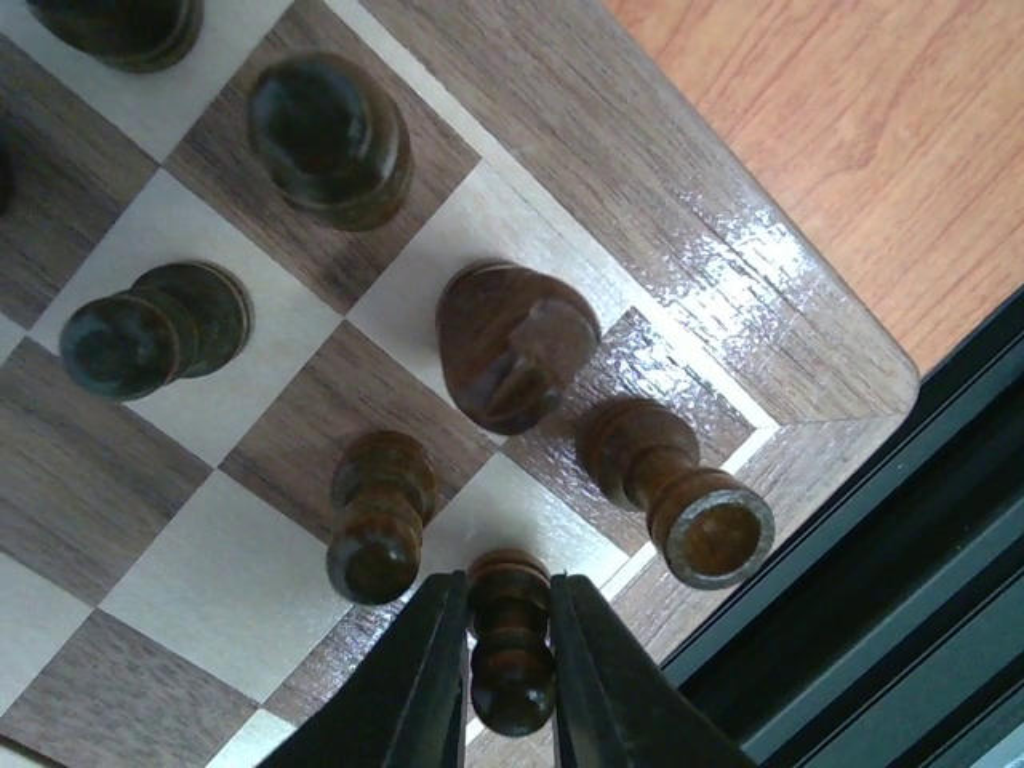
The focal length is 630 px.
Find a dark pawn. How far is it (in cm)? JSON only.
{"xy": [328, 135], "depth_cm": 4.6}
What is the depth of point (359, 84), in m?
0.047
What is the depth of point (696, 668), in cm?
17.2
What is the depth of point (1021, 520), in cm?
14.7
